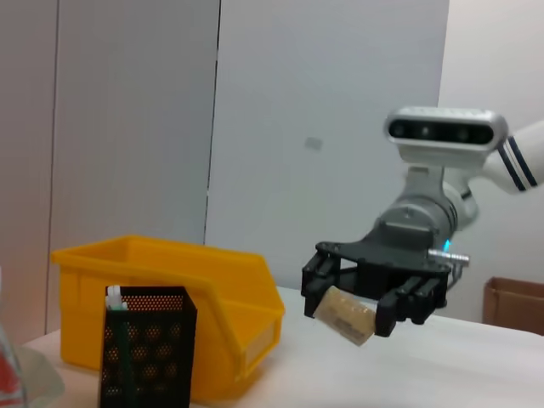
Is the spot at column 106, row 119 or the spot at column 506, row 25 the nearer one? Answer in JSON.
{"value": "spot at column 106, row 119"}

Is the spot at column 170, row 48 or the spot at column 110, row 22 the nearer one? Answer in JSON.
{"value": "spot at column 110, row 22"}

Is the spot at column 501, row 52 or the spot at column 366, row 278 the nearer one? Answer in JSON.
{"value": "spot at column 366, row 278"}

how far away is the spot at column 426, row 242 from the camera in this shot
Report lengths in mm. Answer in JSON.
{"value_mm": 419}

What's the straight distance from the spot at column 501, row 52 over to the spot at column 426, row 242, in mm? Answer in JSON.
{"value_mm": 2464}

